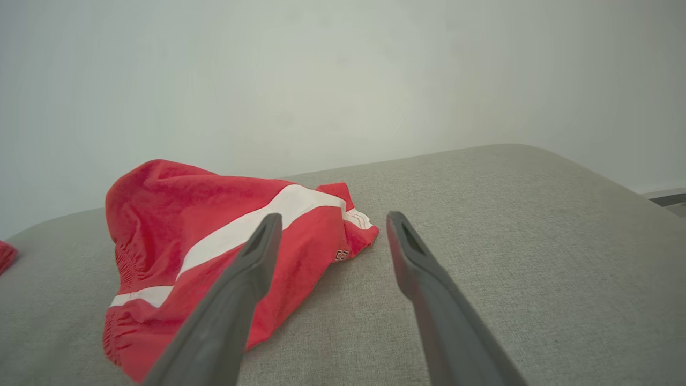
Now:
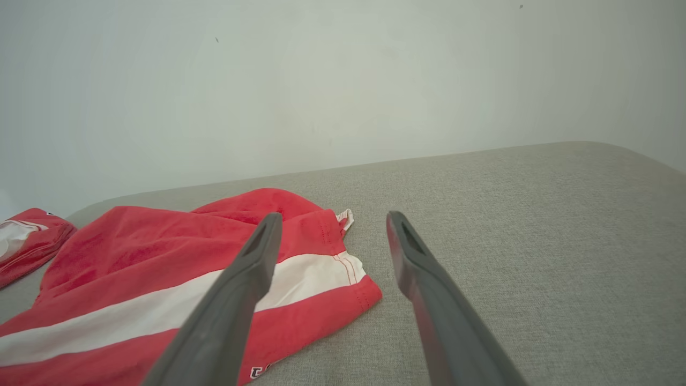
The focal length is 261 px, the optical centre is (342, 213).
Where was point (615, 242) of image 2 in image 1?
[514, 229]
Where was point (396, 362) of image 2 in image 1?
[324, 345]
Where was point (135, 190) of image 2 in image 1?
[82, 207]
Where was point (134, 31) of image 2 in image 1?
[75, 45]
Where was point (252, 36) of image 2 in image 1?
[199, 50]
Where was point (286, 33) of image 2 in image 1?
[233, 48]
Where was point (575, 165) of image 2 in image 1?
[493, 166]
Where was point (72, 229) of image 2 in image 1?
[13, 250]
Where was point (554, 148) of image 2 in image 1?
[479, 151]
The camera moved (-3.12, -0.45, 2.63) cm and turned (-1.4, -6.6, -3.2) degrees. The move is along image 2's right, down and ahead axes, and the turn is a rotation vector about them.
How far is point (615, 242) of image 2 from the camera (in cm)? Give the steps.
In image 1: (514, 229)
Lens distortion: too large to triangulate
Depth ~ 20.7 cm
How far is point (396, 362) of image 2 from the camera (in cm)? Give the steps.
In image 1: (324, 345)
Lens distortion: small
Corrected for the turn = (324, 345) rotated by (1.4, 6.6, 3.2) degrees = (347, 336)
Shift in x = 347 - 396 = -49 px
Pixels from centre = 347 - 342 = 5 px
Depth = (focal length * move right - pixels from centre * move ahead) / shift = (261 * (-3.12) - 5 * 2.63) / (-49) = (-814.32 - 13.15) / (-49) = -827.47 / (-49) = 16.9 cm
